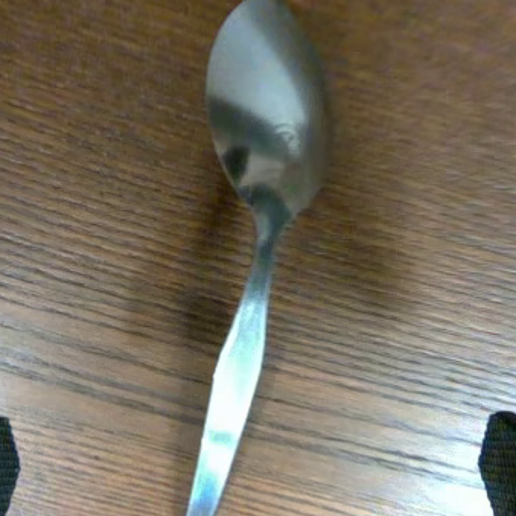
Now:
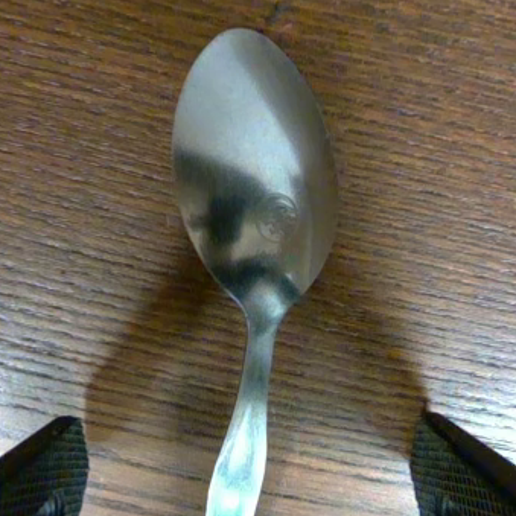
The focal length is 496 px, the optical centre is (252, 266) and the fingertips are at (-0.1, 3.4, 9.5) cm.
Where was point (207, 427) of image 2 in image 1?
[211, 335]
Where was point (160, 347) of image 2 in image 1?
[178, 263]
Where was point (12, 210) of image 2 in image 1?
[64, 138]
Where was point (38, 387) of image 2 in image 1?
[71, 294]
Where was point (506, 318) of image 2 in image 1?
[464, 250]
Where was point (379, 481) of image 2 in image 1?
[355, 389]
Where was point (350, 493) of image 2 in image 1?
[330, 399]
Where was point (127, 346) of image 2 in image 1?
[151, 260]
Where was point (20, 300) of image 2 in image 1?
[62, 216]
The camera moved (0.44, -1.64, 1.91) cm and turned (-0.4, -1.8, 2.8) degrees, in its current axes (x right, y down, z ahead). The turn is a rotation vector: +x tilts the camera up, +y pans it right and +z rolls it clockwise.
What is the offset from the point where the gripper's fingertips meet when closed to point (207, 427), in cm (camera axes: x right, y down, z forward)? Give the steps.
Same point in image 1: (211, 335)
Lens distortion: small
With the camera's turn undone = (211, 335) rotated by (0.4, 1.8, -2.8) degrees = (230, 333)
Shift in y = 333 − 427 = -94 px
Pixels from centre = 333 − 266 = 67 px
Depth = (focal length × move down − pixels from centre × move ahead) ÷ shift = (496 × (-1.64) − 67 × 1.91) ÷ (-94) = (-813.44 − 127.97) ÷ (-94) = -941.41 ÷ (-94) = 10.0 cm
Right of the camera = (x − centre x) × depth ÷ focal length = (207 − 252) × 10.0 ÷ 496 = -0.9 cm
Down from the camera = (y − centre y) × depth ÷ focal length = (427 − 266) × 10.0 ÷ 496 = 3.2 cm
Offset = (right, down, depth) − fingertips = (-0.9, 3.2, 10.0) − (-0.1, 3.4, 9.5) = (-0.8, -0.2, 0.5) cm
Between the fingers? yes
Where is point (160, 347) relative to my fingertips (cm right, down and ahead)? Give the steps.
Same point in image 1: (178, 263)
Lens distortion: small
With the camera's turn undone = (178, 263) rotated by (0.4, 1.8, -2.8) degrees = (194, 263)
Shift in y = 263 − 347 = -84 px
Pixels from centre = 263 − 266 = -3 px
Depth = (focal length × move down − pixels from centre × move ahead) ÷ shift = (496 × (-1.64) − (-3) × 1.91) ÷ (-84) = (-813.44 − (-5.73)) ÷ (-84) = -807.71 ÷ (-84) = 9.6 cm
Right of the camera = (x − centre x) × depth ÷ focal length = (160 − 252) × 9.6 ÷ 496 = -1.8 cm
Down from the camera = (y − centre y) × depth ÷ focal length = (347 − 266) × 9.6 ÷ 496 = 1.6 cm
Offset = (right, down, depth) − fingertips = (-1.8, 1.6, 9.6) − (-0.1, 3.4, 9.5) = (-1.7, -1.8, 0.1) cm
Between the fingers? maybe
